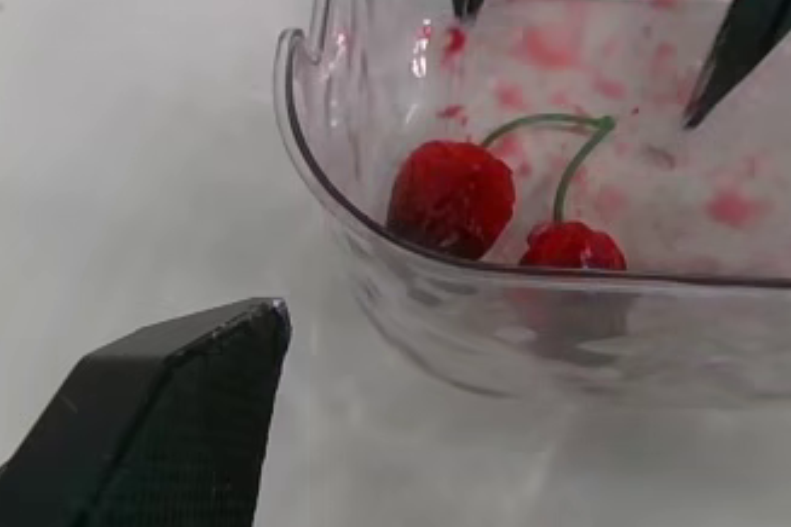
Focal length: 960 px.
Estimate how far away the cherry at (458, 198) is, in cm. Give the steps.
Actual size ≈ 2.9 cm
Edges: (395, 179), (511, 214)
Size in the image = √((511 - 395)² + (214 - 179)²) = 121 px
Distance from the camera = focal length · actual size / size in the image = 960 · 2.9 / 121 = 23.0 cm
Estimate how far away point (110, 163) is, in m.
0.227
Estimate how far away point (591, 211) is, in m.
0.228
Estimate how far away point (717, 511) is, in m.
0.196
